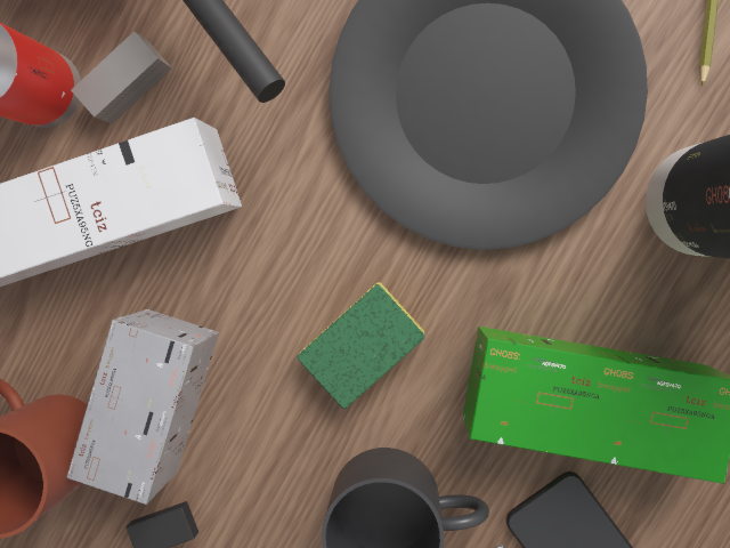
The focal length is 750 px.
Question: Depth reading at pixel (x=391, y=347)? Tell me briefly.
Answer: Around 585 mm.

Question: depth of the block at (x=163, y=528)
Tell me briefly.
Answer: Estimated at 617 mm.

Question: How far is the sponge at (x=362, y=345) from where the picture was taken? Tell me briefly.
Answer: I'd say 586 mm.

